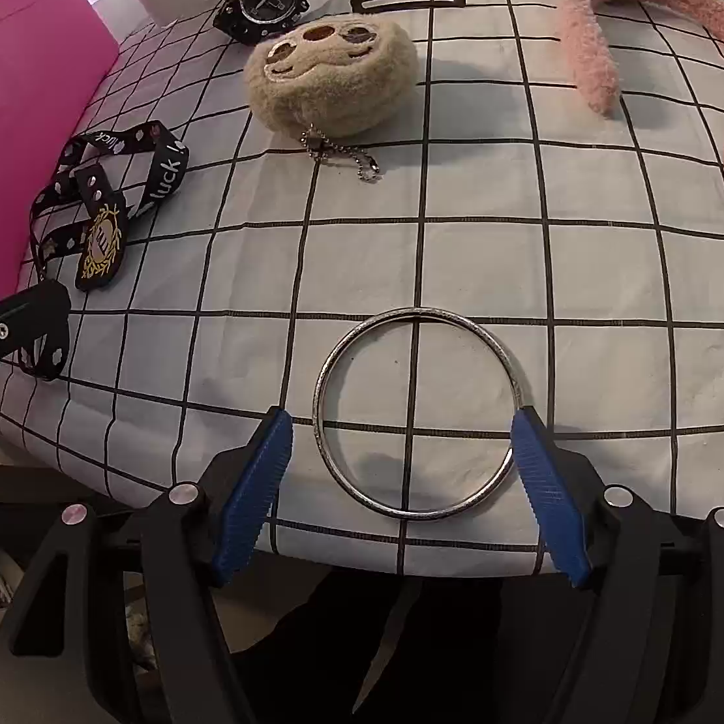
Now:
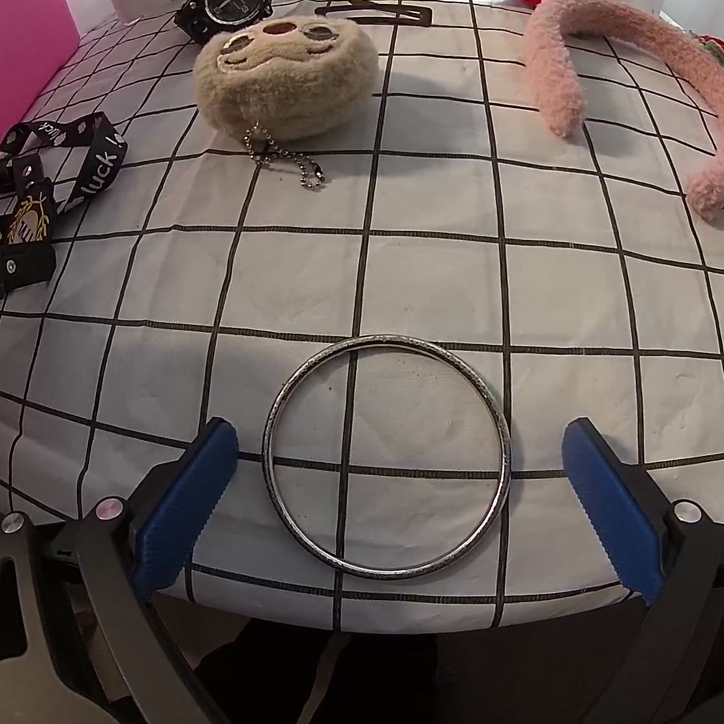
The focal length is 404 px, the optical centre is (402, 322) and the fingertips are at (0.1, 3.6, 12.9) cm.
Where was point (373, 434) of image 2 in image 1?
[433, 401]
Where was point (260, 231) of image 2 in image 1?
[325, 223]
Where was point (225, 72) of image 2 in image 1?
[274, 82]
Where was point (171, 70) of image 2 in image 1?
[219, 72]
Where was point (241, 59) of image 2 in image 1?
[287, 68]
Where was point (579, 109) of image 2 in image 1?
[614, 87]
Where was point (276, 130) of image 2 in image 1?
[330, 130]
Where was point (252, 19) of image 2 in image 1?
[290, 17]
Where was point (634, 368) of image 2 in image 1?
[668, 339]
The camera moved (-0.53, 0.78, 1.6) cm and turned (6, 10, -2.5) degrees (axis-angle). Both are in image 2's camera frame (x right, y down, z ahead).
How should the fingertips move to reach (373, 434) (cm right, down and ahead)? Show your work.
Same point in image 1: (433, 401)
Lens distortion: too large to triangulate
Depth ≈ 11.3 cm
Right of the camera = (x - centre x) × depth / focal length = (373 - 402) × 11.3 / 404 = -0.8 cm
Down from the camera = (y - centre y) × depth / focal length = (434 - 322) × 11.3 / 404 = 3.1 cm
From the fingertips = (right, down, depth) - fingertips = (-0.8, 3.1, 11.3) - (0.1, 3.6, 12.9) = (-0.9, -0.5, -1.6) cm
Between the fingers? yes
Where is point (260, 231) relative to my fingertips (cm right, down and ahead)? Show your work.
Same point in image 1: (325, 223)
Lens distortion: too large to triangulate
Depth ≈ 13.6 cm
Right of the camera ≈ -5.1 cm
Down from the camera ≈ -3.3 cm
From the fingertips = (right, down, depth) - fingertips = (-5.1, -3.3, 13.6) - (0.1, 3.6, 12.9) = (-5.2, -6.9, 0.7) cm
Between the fingers? no
